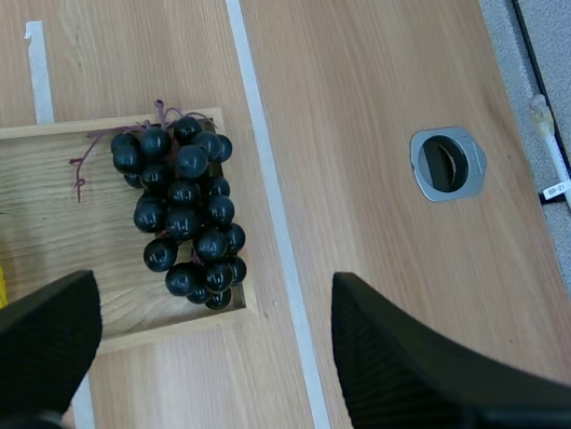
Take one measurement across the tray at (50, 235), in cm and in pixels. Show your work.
True size ≈ 16.0 cm
Edges: (84, 121), (137, 344)
Size in the image = sqrt((137 - 84)^2 + (344 - 121)^2) = 229 px
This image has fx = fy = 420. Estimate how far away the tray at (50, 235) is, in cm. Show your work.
Distance from the camera = focal length * true size / size in the image = 420 * 16.0 / 229 = 29.3 cm
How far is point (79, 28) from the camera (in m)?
0.334
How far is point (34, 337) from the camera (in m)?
0.085
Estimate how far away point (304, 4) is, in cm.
38.9
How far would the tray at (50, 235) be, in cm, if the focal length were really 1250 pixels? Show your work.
Distance from the camera = focal length * true size / size in the image = 1250 * 16.0 / 229 = 87.3 cm
